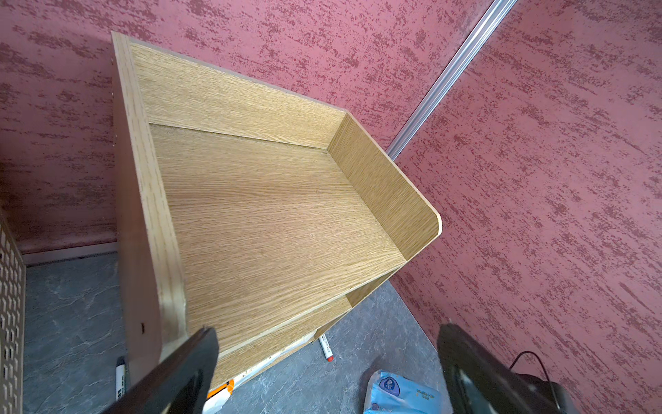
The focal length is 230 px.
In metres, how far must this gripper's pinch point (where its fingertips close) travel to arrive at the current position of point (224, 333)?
0.11

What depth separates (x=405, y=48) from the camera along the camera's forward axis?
525mm

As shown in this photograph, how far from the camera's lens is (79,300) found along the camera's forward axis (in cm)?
38.2

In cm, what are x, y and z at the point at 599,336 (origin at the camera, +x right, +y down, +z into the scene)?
(59.8, 27.0, 51.1)

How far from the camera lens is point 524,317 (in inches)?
23.63

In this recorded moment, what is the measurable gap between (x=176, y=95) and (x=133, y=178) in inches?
6.47

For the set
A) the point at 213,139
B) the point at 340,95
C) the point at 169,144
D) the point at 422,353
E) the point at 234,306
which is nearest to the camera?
the point at 234,306

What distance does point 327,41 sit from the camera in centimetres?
41.1

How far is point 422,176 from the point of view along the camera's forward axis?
0.77 meters

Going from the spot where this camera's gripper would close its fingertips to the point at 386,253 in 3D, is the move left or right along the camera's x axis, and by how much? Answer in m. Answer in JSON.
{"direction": "right", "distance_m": 0.084}

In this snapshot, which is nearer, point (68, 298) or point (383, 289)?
point (68, 298)

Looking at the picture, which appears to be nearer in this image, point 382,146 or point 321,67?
point 321,67

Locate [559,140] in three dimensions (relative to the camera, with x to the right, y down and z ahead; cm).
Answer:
(53.1, -14.0, 53.3)

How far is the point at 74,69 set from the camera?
0.27 metres

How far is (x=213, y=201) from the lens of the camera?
0.24 meters

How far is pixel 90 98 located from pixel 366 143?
38.4cm

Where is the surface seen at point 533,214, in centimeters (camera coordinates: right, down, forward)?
(50.9, 2.0, 57.7)

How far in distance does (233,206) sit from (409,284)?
746 mm

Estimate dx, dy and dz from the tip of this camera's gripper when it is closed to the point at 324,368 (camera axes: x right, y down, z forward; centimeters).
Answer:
(-1.0, 28.2, 41.0)

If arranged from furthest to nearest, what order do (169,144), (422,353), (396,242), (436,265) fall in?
(436,265), (422,353), (396,242), (169,144)

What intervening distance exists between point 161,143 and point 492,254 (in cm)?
77.1

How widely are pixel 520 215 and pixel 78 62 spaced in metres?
0.87

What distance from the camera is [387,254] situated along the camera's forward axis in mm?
335

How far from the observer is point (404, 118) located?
74.1cm

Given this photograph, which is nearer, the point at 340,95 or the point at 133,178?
the point at 133,178

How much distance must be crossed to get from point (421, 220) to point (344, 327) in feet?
1.29

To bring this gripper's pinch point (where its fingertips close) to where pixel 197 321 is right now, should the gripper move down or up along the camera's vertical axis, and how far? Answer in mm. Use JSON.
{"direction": "down", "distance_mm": 27}
